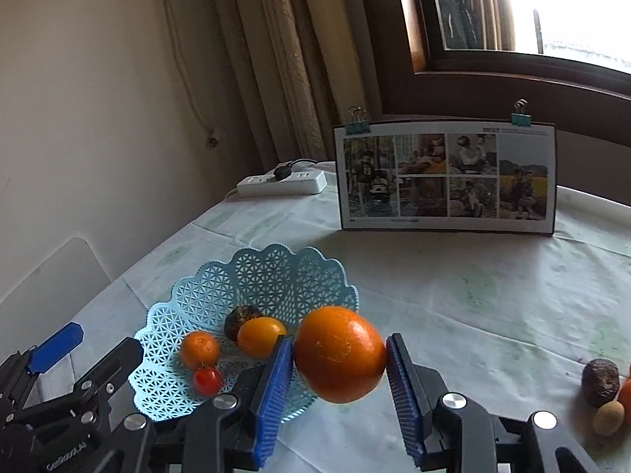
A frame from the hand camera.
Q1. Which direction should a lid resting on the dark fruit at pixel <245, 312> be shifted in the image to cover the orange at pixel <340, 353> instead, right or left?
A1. right

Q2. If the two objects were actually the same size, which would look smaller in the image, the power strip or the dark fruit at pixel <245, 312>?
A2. the power strip

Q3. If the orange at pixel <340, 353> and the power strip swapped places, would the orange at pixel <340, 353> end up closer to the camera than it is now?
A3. no

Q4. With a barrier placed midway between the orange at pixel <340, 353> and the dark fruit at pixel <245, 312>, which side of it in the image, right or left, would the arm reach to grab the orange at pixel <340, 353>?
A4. right

